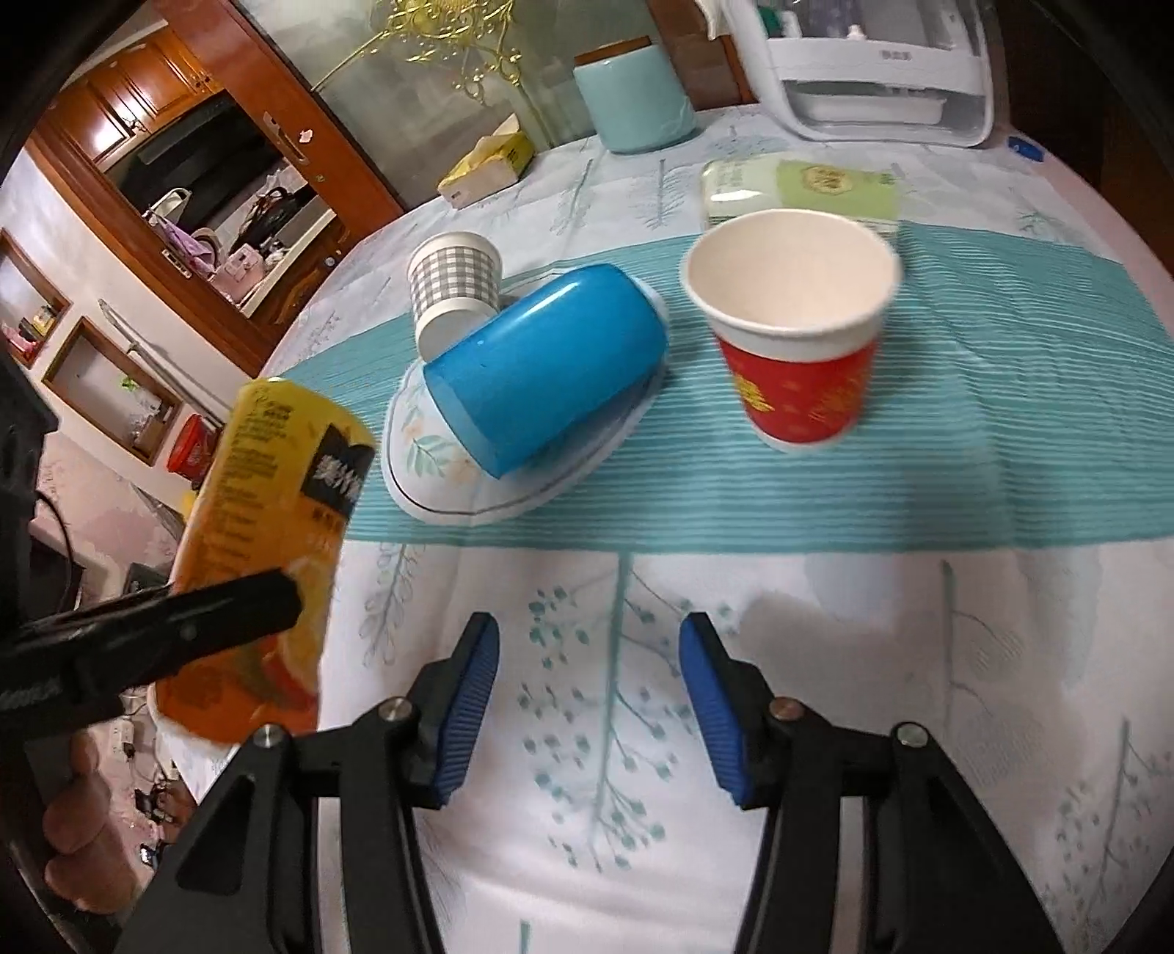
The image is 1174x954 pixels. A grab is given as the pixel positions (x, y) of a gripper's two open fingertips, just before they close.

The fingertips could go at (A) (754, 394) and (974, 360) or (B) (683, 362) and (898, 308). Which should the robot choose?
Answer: B

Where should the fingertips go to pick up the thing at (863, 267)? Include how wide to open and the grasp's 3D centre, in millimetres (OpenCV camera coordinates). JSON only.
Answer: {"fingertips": [[676, 332], [912, 333]], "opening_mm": 90, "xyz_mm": [74, -63, 139]}

